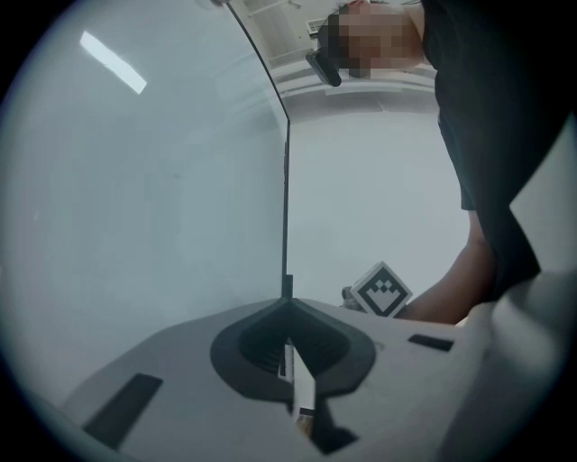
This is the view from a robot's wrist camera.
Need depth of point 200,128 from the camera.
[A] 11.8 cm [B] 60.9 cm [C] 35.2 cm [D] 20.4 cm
[A]
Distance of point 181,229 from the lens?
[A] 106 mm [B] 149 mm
[A]
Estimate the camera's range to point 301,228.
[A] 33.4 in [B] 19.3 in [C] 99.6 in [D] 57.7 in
[A]
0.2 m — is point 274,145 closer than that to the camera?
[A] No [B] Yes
[A]
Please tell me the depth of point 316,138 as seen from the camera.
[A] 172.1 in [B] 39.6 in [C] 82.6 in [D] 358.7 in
[B]
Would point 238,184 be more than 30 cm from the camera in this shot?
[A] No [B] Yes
[A]
